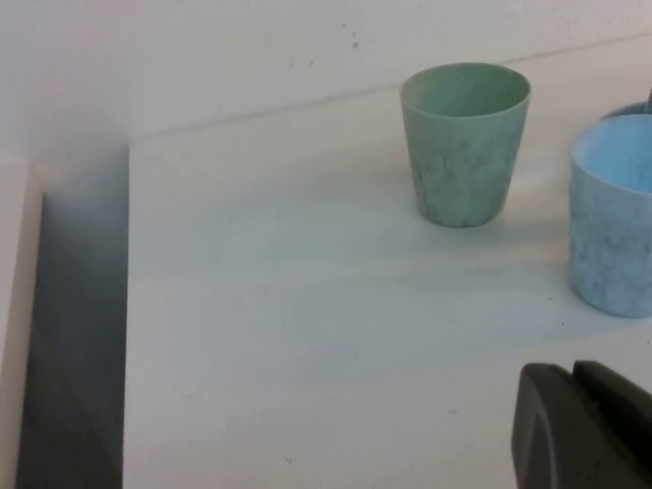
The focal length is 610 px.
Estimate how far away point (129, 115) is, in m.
0.557
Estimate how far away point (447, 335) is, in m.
0.335
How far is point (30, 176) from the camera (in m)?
0.557
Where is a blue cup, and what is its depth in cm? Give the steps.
Position in the image: (612, 153)
Edge pixels: (610, 118), (610, 313)
Apparent size = 313 - 118 = 195 px
Actual size ≈ 10.2 cm
Distance = focal length × actual size / apparent size = 610 × 10.2 / 195 = 31.9 cm
